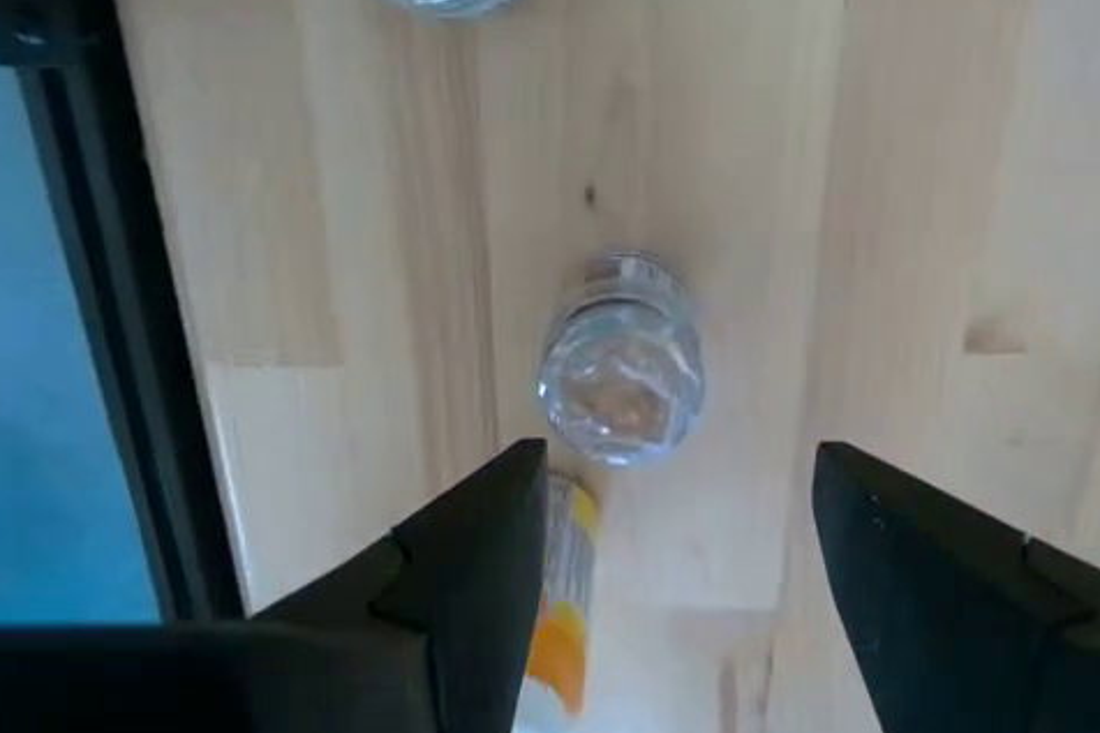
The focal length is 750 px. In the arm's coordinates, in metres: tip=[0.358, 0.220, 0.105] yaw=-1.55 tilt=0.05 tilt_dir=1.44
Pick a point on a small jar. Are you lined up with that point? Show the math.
Small jar: at (620, 380)
Where the gripper would land: (676, 306)
Error right in the image: about -0.013 m
Error up in the image: about -0.010 m
Image right, in the arm's axes = (cos(yaw), sin(yaw)) = (cos(-1.55), sin(-1.55)) = (0.021, -1.000)
Image up, in the arm's axes = (-sin(yaw), cos(yaw)) = (1.000, 0.021)
Move = error right * image right + error up * image up = -0.013 * (0.021, -1.000) + (-0.010) * (1.000, 0.021) = (-0.010, 0.013) m
Target = tip + move = (0.358, 0.220) + (-0.010, 0.013) = (0.348, 0.233) m
Length of the move = sqrt((-0.010)^2 + 0.013^2) = 0.016 m
Lined up (within 0.02 m)? 0.016 < 0.02, so yes
